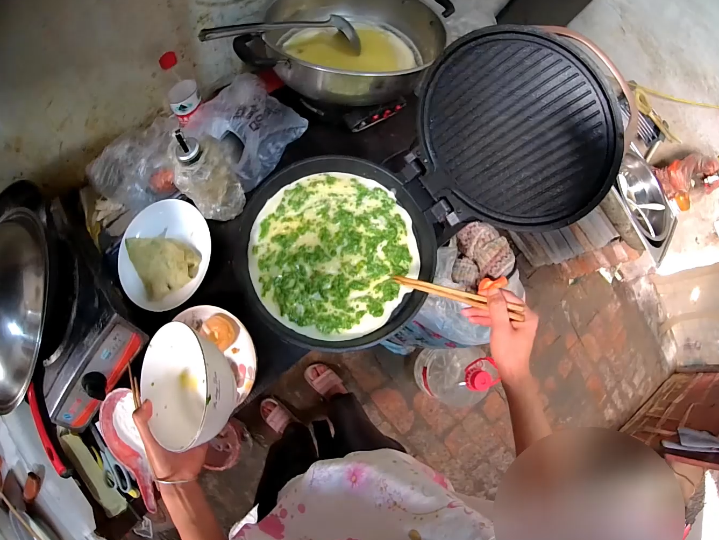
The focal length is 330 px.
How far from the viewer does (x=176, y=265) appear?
20.32 inches

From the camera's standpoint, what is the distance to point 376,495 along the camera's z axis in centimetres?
26.6

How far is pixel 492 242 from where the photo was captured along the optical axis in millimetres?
689

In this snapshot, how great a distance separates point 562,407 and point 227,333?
1.659 meters

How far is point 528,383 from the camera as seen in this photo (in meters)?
0.342

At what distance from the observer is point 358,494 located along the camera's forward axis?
0.277 metres

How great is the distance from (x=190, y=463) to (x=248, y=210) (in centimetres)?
39.4

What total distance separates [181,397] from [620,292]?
232.8cm

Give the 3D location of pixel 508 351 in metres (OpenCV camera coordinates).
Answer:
(0.176, 0.095, 0.356)

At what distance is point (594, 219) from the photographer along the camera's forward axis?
0.992 meters

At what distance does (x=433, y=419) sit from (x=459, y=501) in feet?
3.790

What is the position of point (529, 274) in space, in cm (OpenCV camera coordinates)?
(82.7, 0.8, 147.0)

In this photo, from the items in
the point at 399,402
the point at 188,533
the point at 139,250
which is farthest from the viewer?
the point at 399,402

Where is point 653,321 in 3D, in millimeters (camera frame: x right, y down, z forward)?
(2097, 320, 1653)

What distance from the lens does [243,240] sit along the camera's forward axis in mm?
532

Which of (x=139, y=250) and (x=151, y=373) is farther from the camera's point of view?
(x=139, y=250)

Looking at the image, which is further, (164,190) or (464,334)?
(464,334)

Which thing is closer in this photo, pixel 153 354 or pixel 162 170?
pixel 153 354

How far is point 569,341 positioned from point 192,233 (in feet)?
5.665

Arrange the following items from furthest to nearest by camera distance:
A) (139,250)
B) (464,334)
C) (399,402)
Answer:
1. (399,402)
2. (464,334)
3. (139,250)

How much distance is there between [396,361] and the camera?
4.219 feet

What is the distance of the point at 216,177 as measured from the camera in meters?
0.437

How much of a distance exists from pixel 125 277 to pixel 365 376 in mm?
975
